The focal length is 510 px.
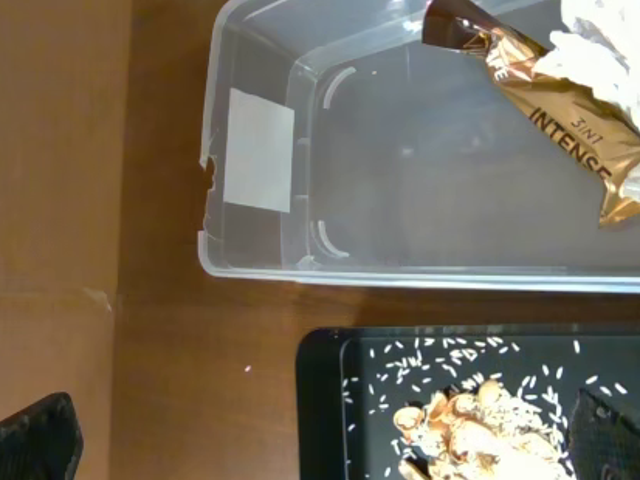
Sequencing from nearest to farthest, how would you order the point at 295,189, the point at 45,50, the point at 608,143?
the point at 608,143, the point at 295,189, the point at 45,50

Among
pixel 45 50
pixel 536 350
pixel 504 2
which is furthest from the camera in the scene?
pixel 45 50

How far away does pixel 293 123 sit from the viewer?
1.291 ft

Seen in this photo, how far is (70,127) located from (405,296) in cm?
43.4

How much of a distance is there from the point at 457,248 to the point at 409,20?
163mm

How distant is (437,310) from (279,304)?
0.474 ft

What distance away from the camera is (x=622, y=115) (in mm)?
254

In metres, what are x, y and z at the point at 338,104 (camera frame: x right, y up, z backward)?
(0.015, 0.106, -0.395)

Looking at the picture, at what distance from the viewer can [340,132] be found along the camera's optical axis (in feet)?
1.283

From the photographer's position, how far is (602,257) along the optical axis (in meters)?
0.267

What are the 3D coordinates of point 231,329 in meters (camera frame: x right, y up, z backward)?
(-0.080, -0.081, -0.459)

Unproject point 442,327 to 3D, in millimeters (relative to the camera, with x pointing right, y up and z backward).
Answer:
(79, -57, -325)

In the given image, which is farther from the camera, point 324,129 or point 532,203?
point 324,129

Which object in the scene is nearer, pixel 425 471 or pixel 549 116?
pixel 549 116

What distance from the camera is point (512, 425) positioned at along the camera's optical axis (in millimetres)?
290

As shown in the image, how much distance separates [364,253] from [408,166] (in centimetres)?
6.9

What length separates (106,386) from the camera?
0.576m

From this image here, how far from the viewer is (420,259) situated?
338 millimetres

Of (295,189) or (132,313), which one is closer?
(295,189)

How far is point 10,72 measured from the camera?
52.3 cm

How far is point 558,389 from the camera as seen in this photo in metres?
0.277

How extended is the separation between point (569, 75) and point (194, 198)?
0.363 metres

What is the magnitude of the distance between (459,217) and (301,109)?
16.0 cm
